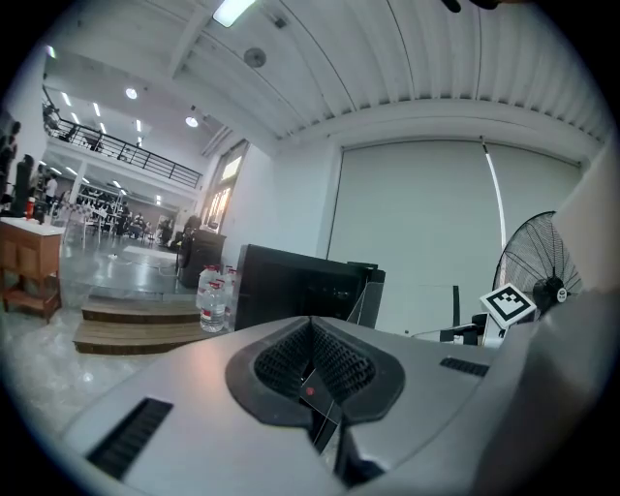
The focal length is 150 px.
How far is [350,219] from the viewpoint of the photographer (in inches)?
65.67

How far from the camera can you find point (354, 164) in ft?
5.828

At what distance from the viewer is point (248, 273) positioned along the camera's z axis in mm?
315

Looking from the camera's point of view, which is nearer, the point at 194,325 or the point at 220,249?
the point at 194,325

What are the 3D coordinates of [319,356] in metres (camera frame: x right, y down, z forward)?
(0.007, 0.081, 0.093)

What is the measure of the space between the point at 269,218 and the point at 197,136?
5.850 m

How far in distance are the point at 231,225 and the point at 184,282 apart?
4.770 feet

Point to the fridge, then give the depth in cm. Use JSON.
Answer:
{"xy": [291, 286], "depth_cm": 37.1}

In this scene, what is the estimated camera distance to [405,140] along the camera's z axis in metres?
1.421

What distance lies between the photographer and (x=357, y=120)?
1503 mm

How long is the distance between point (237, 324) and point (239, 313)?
0.094 ft

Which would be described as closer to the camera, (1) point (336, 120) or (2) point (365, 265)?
(2) point (365, 265)

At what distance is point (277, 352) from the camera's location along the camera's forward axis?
73mm

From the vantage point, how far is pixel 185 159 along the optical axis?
172.23 inches

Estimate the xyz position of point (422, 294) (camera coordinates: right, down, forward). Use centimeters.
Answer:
(104.5, 45.0, 112.0)

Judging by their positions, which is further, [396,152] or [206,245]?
[206,245]

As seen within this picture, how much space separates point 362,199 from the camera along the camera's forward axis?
1.628 meters

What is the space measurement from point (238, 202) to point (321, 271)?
9.805ft
